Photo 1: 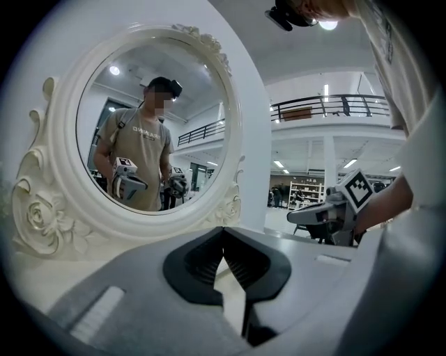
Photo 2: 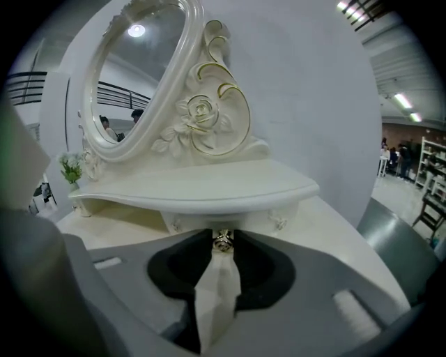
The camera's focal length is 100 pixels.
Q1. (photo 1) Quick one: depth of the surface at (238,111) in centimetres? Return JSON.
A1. {"estimate_cm": 40.9}

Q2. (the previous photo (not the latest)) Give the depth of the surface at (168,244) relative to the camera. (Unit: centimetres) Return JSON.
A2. {"estimate_cm": 6.7}

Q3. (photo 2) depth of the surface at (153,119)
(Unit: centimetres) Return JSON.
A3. {"estimate_cm": 18.0}

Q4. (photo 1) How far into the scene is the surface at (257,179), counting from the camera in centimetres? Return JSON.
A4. {"estimate_cm": 69.8}

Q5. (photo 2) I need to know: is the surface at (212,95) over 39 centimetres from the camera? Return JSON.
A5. {"estimate": false}

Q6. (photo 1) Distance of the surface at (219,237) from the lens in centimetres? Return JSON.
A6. {"estimate_cm": 9.6}

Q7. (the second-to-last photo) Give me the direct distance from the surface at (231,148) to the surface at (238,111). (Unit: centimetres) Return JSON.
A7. {"estimate_cm": 17.2}

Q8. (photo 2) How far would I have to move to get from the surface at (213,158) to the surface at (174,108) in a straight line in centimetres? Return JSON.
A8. {"estimate_cm": 12.9}

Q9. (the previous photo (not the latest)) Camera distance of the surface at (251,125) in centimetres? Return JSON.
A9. {"estimate_cm": 59.6}

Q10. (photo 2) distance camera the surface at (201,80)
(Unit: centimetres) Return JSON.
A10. {"estimate_cm": 15.5}

